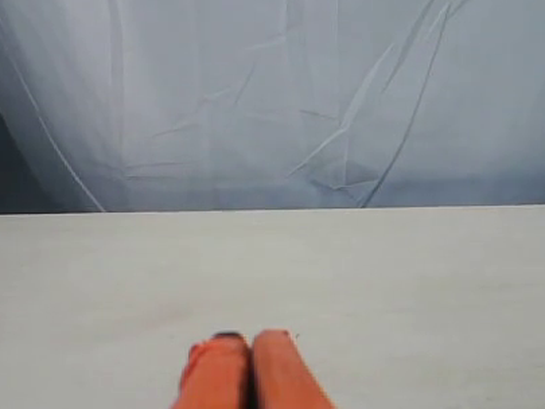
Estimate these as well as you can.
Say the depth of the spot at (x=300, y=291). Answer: 54.7 centimeters
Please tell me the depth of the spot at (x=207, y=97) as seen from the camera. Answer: 69.1 centimeters
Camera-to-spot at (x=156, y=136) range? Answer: 70.3 centimeters
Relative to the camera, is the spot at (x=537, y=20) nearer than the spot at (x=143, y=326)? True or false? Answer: false
